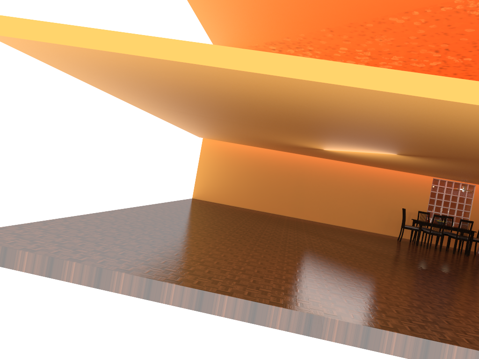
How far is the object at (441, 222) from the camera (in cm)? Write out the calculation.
Endpoints: (432, 222), (446, 220)
Physical size ≈ 33.5 cm
Size in the image = √((446 - 432)² + (222 - 220)²) = 14 px
Focal length ≈ 410 px
Distance = focal length × physical size / size in the image = 410 × 33.5 / 14 = 981.1 cm
